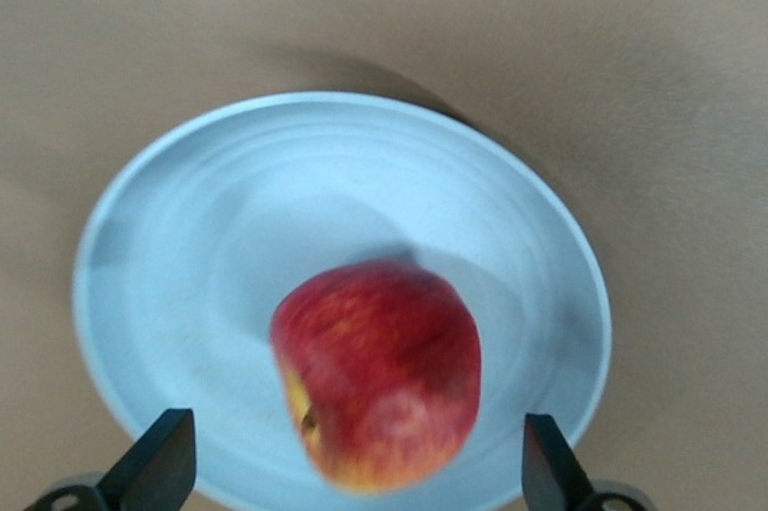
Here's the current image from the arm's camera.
TCP to the light blue plate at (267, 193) along tool axis: 0.045 m
depth at the apple: 0.160 m
Fingers up or down in cam image for the light blue plate: up
the light blue plate offset from gripper (L/R): 0.036 m left
